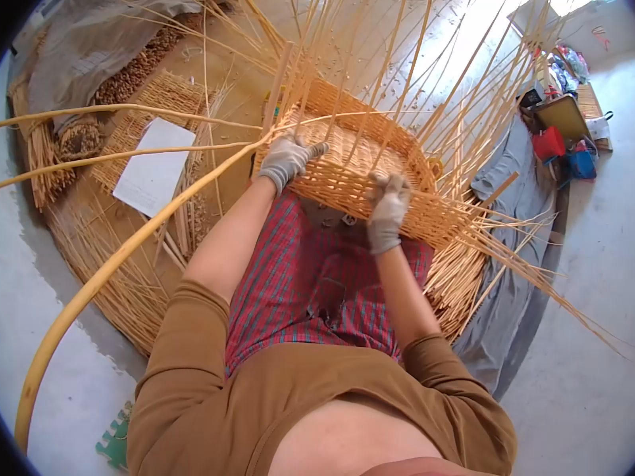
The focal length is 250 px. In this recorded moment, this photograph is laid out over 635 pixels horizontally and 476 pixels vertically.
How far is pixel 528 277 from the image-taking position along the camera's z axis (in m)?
0.517

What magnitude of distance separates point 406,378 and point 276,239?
35.1 centimetres

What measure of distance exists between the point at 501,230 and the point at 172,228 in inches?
58.18

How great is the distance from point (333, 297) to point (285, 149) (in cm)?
40.3

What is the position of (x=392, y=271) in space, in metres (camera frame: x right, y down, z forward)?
(0.135, 0.061, 0.426)

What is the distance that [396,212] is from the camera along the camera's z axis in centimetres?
44.4

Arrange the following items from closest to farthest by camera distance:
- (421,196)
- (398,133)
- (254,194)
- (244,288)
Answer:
(254,194) < (244,288) < (421,196) < (398,133)

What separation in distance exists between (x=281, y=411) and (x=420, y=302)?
1.076ft

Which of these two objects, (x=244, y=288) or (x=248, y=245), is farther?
(x=244, y=288)

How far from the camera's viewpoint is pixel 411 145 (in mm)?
919

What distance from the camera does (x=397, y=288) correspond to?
0.417m

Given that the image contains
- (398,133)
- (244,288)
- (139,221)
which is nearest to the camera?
(244,288)

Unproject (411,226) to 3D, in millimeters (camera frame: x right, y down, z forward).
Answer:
(239, -28, 589)

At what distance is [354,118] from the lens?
2.883 ft

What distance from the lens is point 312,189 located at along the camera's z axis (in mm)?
530

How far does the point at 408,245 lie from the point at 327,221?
37.4cm

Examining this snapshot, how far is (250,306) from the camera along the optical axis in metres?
0.472

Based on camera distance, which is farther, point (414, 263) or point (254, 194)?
point (414, 263)

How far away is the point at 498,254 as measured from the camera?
1.731ft

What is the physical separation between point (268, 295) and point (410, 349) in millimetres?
292

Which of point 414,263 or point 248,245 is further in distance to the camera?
point 414,263

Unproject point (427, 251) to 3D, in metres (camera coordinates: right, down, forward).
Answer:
(0.280, 0.034, 0.579)

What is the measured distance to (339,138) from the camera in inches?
31.55
